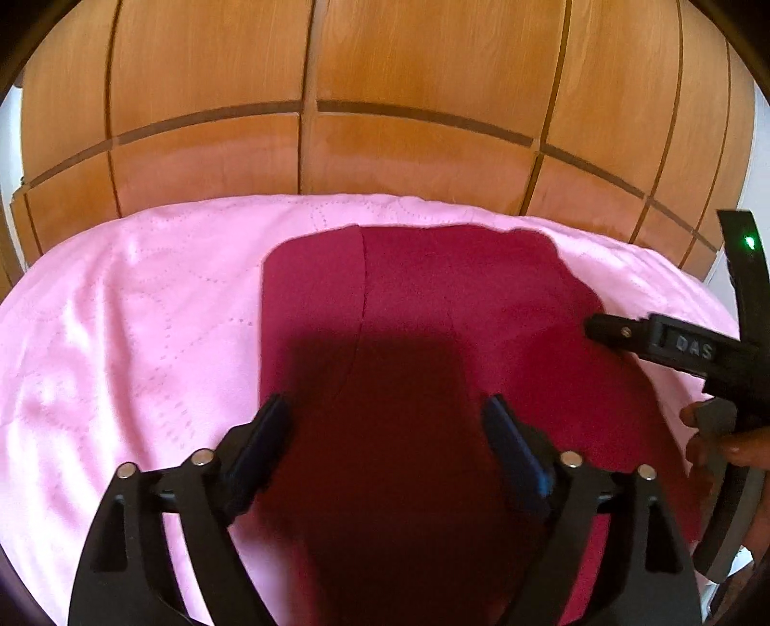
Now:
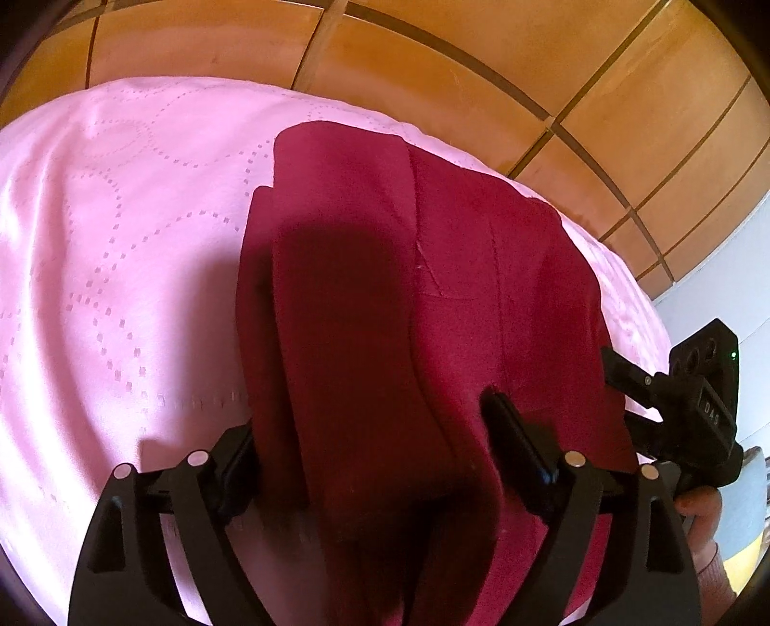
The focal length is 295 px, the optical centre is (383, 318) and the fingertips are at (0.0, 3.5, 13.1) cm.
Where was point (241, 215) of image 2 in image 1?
[257, 318]
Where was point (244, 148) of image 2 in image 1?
[259, 261]
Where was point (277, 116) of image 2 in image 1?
[285, 224]
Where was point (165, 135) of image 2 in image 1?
[195, 257]
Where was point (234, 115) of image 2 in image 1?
[249, 232]
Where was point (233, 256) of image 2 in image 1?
[257, 349]
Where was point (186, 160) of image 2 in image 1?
[215, 278]
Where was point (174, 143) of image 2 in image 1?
[204, 264]
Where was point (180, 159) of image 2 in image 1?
[210, 278]
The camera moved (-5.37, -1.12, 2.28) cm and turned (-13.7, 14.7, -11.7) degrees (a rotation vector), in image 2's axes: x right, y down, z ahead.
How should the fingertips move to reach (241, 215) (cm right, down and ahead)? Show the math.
Same point in image 1: (257, 318)
Lens distortion: too large to triangulate
Depth by eye ≈ 15.2 cm
Right of the camera ≈ -8.4 cm
Down from the camera ≈ -6.1 cm
From the fingertips = (right, down, depth) - fingertips = (-8.4, -6.1, 15.2) - (0.0, 3.5, 13.1) = (-8.4, -9.6, 2.1) cm
Between the fingers? no
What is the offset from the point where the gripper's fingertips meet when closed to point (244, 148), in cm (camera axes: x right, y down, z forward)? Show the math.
Same point in image 1: (259, 261)
Lens distortion: too large to triangulate
Depth by eye ≈ 18.0 cm
Right of the camera ≈ -10.7 cm
Down from the camera ≈ -13.0 cm
From the fingertips = (right, down, depth) - fingertips = (-10.7, -13.0, 18.0) - (0.0, 3.5, 13.1) = (-10.7, -16.5, 4.9) cm
Between the fingers? no
